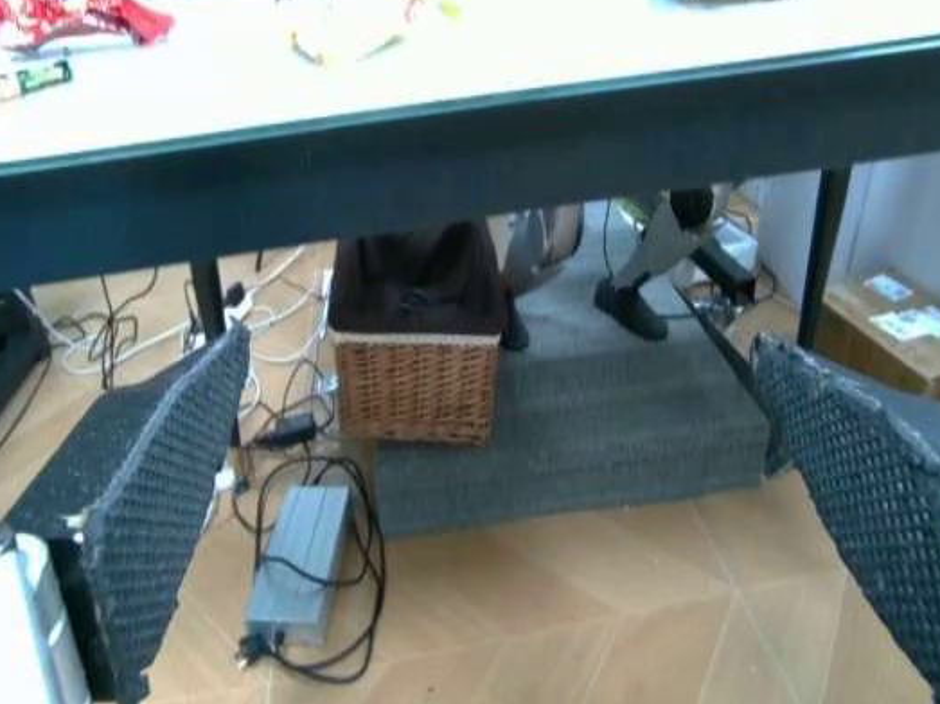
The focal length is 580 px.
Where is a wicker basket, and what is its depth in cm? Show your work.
Pixel: (408, 387)
Opposite edges: (340, 385), (495, 391)
Size in pixels = √((495 − 340)² + (391 − 385)²) = 155 px
Physical size ≈ 29.0 cm
Depth = focal length × physical size ÷ size in pixels = 580 × 29.0 ÷ 155 = 108.5 cm
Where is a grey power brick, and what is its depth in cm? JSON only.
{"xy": [288, 602], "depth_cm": 99.9}
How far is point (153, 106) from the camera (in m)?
0.270
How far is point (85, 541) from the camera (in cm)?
6.9
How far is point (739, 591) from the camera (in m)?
1.001
